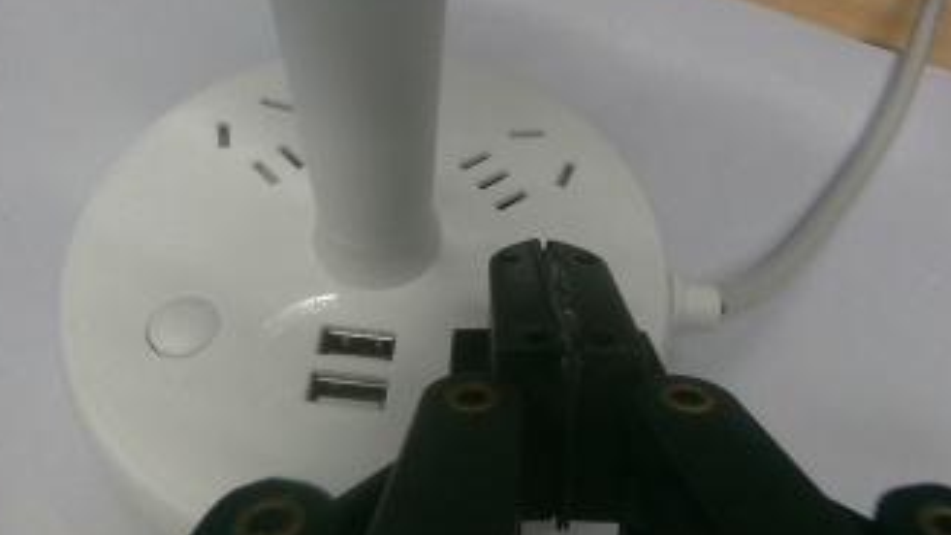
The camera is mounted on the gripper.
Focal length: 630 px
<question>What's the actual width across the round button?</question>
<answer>12 millimetres.</answer>
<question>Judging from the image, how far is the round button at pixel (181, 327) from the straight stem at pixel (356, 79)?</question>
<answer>58 millimetres.</answer>
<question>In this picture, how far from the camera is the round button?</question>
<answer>110 millimetres.</answer>
